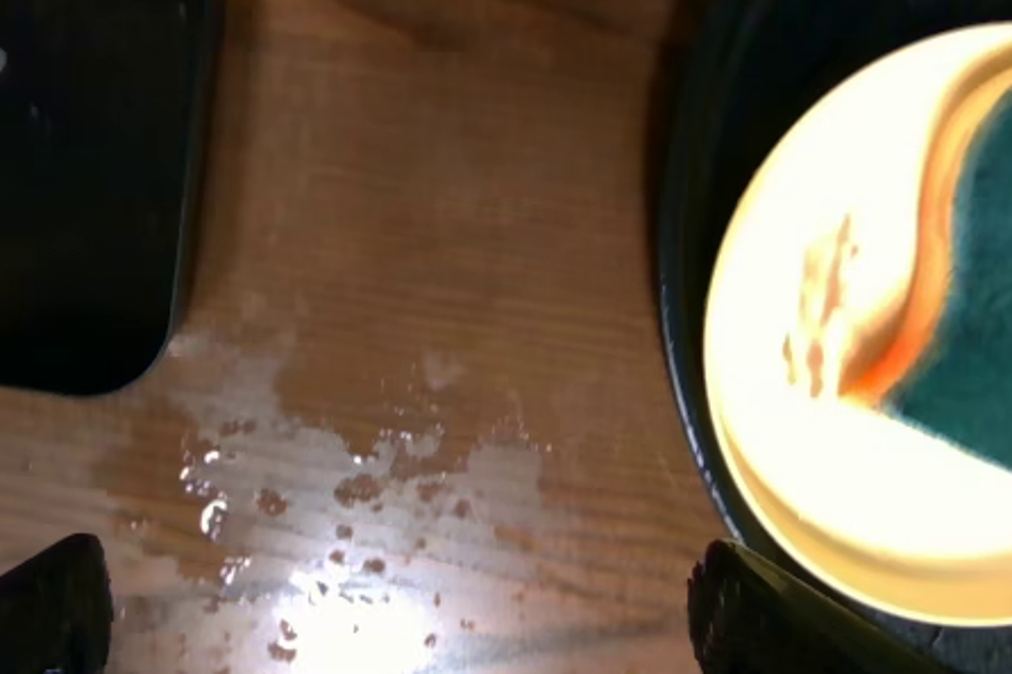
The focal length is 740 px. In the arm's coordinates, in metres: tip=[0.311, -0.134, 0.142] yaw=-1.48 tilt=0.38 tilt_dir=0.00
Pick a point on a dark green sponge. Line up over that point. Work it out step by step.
Dark green sponge: pixel (1010, 391)
Where the gripper would land: (384, 380)
Gap right in the picture ~ 0.182 m
Gap up in the picture ~ 0.005 m
Picture right, in the arm's axes = (cos(yaw), sin(yaw)) = (cos(-1.48), sin(-1.48)) = (0.091, -0.996)
Picture up, in the arm's axes = (-sin(yaw), cos(yaw)) = (0.996, 0.091)
Move = gap right * picture right + gap up * picture up = 0.182 * (0.091, -0.996) + 0.005 * (0.996, 0.091) = (0.022, -0.181) m
Target = tip + move = (0.311, -0.134) + (0.022, -0.181) = (0.333, -0.315) m
Distance to move = sqrt(0.022**2 + (-0.181)**2) = 0.182 m
Lined up before moving (within 0.02 m)? 0.182 >= 0.02, so no
